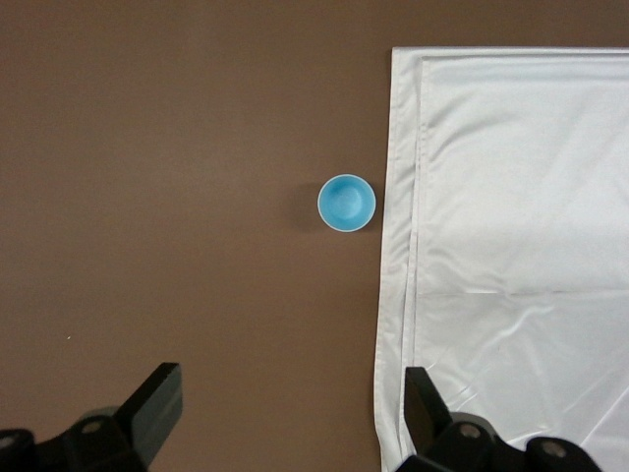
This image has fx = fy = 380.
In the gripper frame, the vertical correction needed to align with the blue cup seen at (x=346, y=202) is 83 millimeters up.
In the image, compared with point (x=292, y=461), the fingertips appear higher.
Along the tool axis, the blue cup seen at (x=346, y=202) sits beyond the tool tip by 425 millimeters.
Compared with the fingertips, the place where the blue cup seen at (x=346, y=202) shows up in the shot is higher.
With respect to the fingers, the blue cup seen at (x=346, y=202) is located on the right.
